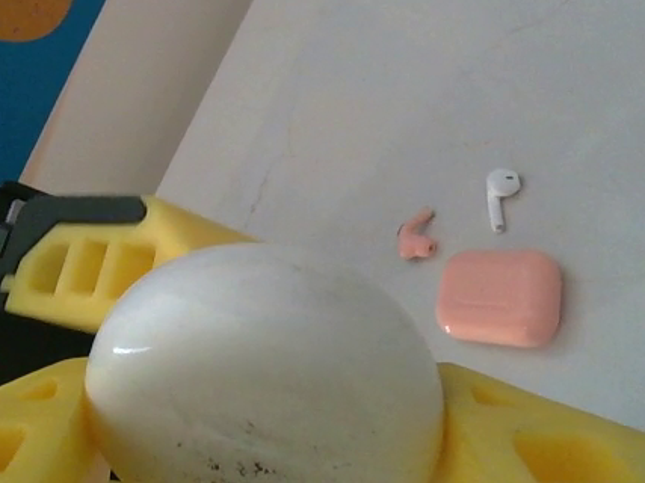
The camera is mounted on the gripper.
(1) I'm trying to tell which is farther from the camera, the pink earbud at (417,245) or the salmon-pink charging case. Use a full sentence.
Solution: In this photo, of the pink earbud at (417,245) and the salmon-pink charging case, the more distant one is the pink earbud.
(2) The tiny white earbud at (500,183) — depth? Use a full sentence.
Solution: The depth at the tiny white earbud at (500,183) is 31.1 cm.
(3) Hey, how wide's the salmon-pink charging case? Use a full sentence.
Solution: The real-world width of the salmon-pink charging case is close to 5.6 cm.
